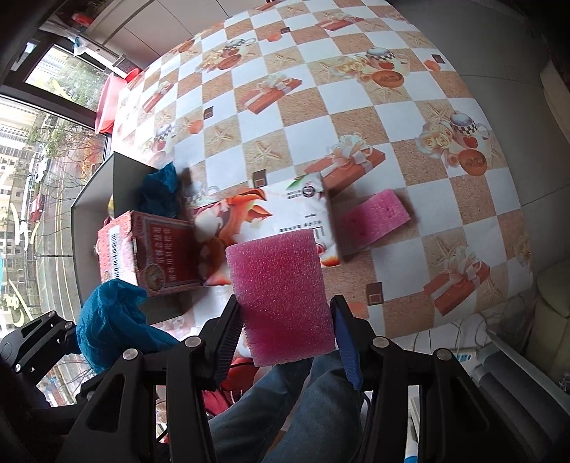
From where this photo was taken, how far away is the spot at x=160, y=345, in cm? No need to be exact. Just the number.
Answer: 10
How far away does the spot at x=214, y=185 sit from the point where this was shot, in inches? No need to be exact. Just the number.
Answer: 12
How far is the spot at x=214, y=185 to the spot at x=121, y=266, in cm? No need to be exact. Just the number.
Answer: 18
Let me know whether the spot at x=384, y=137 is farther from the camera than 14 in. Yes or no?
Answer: No
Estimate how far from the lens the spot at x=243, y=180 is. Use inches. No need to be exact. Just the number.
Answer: 11
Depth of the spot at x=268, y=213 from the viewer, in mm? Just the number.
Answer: 209
